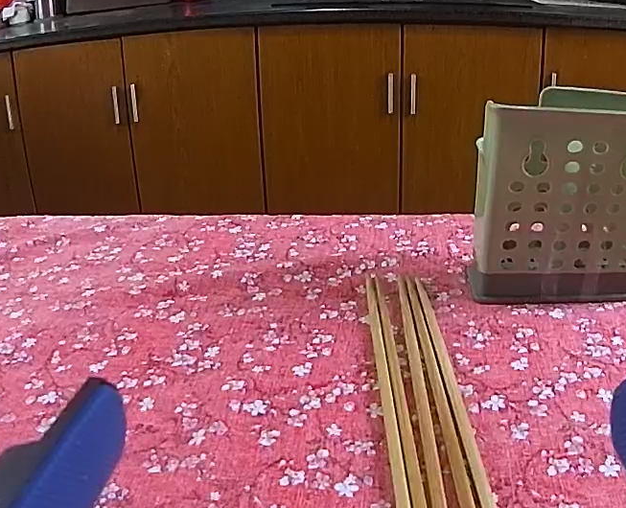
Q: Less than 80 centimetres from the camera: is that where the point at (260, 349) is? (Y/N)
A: Y
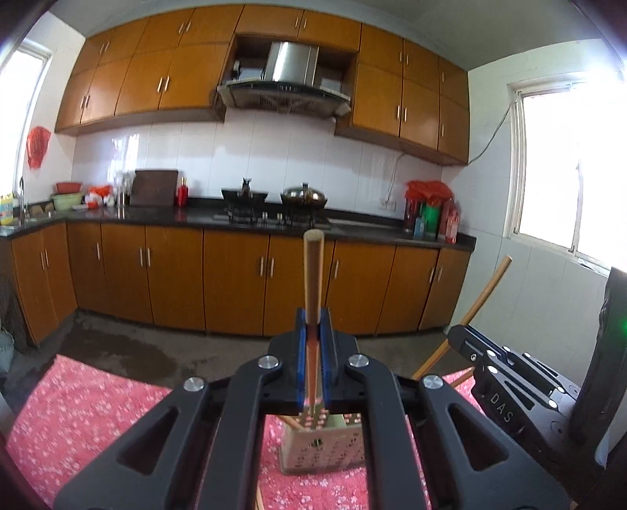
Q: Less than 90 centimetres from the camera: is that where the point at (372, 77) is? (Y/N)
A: N
